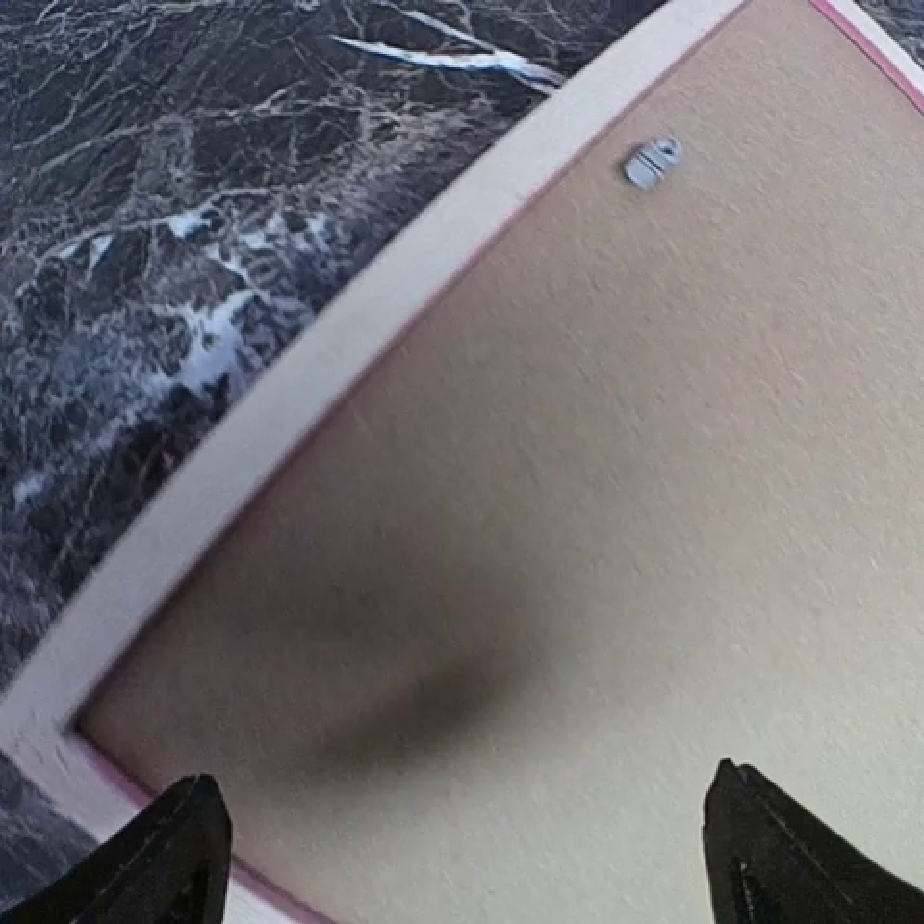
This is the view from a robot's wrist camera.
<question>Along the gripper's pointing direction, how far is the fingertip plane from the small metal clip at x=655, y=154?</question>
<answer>About 115 millimetres</answer>
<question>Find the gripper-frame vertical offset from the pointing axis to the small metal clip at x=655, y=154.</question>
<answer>98 millimetres up</answer>
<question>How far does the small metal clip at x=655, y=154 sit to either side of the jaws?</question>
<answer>51 millimetres right</answer>
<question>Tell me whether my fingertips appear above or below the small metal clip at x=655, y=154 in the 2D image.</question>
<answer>Below</answer>
